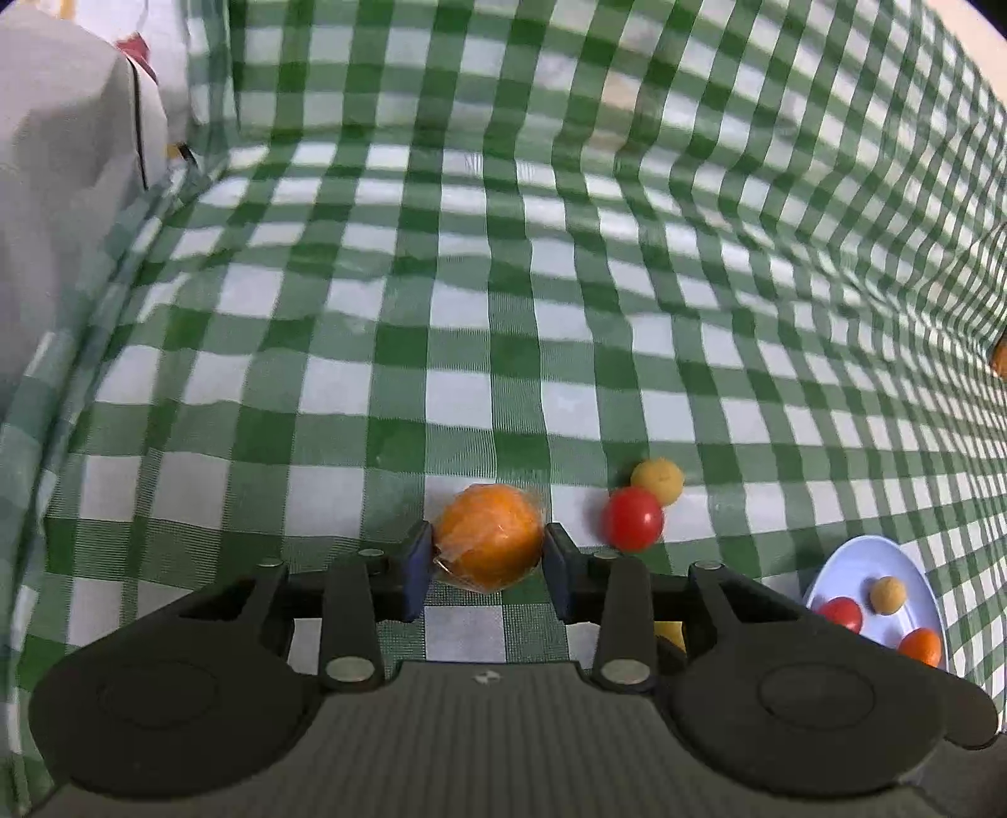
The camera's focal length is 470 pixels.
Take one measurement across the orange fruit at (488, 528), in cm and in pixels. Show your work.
True span ≈ 3.5 cm
Edge pixels: (488, 484), (488, 593)
Apparent span = 593 − 484 = 109 px
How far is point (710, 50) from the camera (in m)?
0.285
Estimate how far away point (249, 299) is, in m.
0.225
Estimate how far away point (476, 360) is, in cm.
24.6
